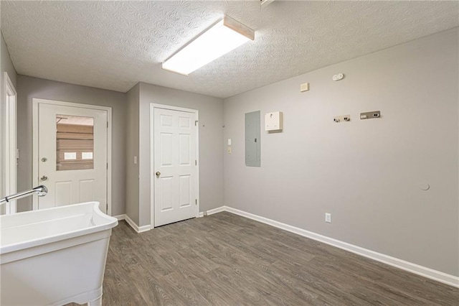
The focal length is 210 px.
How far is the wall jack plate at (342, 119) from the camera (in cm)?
275.2
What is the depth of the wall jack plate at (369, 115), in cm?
250.6
